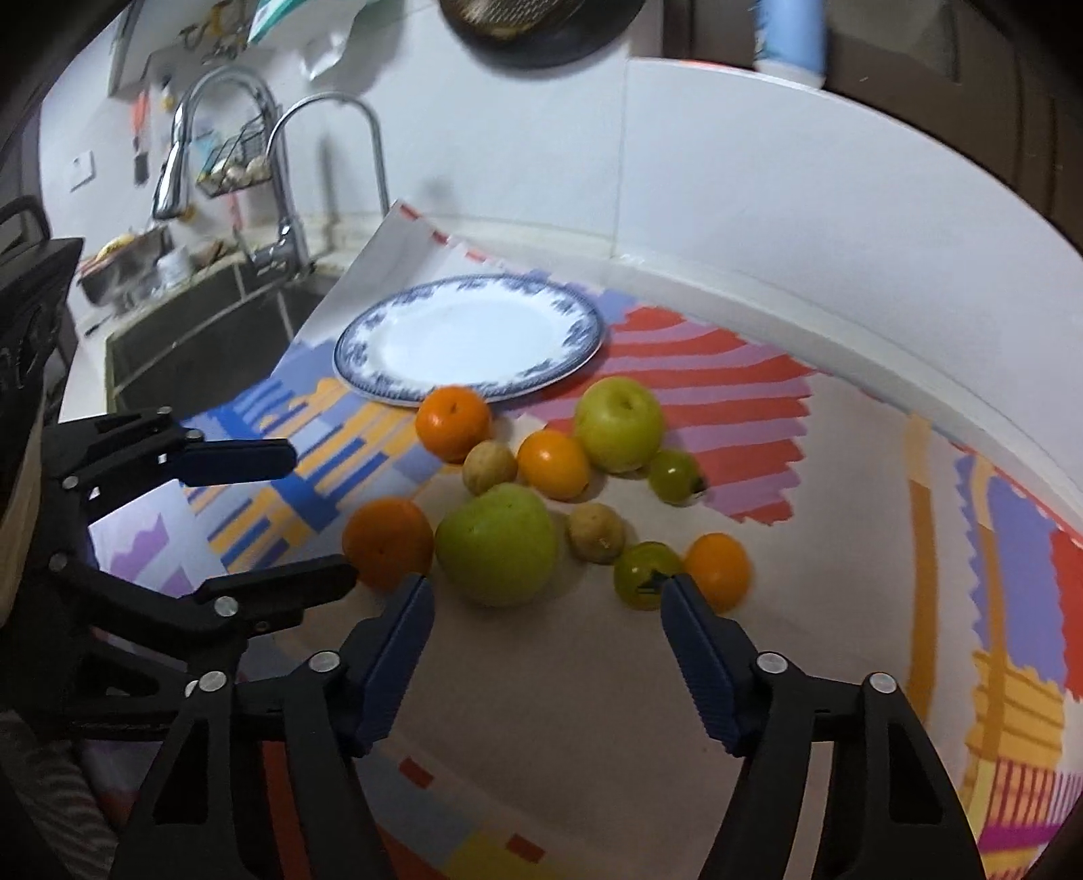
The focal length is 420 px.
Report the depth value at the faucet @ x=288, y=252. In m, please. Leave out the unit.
0.490
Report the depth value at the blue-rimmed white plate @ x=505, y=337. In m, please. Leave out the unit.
0.327
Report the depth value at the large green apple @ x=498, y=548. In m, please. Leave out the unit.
0.149
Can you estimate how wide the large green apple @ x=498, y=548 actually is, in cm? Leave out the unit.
4.6
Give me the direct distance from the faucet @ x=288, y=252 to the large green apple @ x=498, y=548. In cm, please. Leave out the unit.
62.7
